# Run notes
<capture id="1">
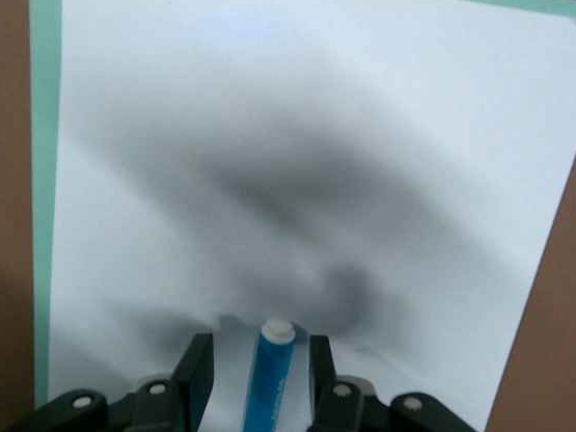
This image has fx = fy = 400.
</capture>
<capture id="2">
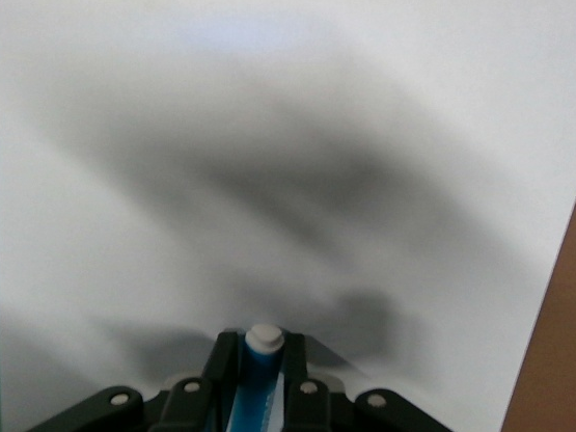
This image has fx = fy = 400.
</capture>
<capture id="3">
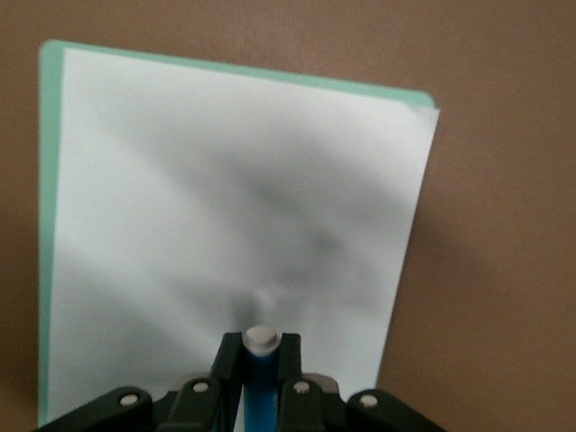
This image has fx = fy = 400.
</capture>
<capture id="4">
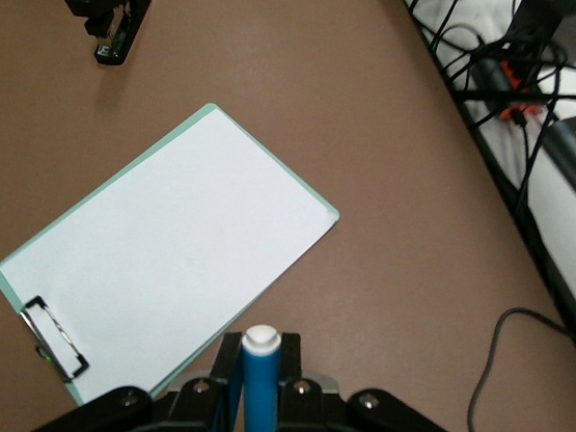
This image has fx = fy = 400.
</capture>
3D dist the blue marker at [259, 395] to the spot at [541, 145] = 46 centimeters
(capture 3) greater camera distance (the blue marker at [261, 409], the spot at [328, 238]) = The spot at [328, 238]
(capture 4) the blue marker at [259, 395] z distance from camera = 15 centimeters
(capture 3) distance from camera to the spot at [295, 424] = 10 centimeters
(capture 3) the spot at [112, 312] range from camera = 26 centimeters
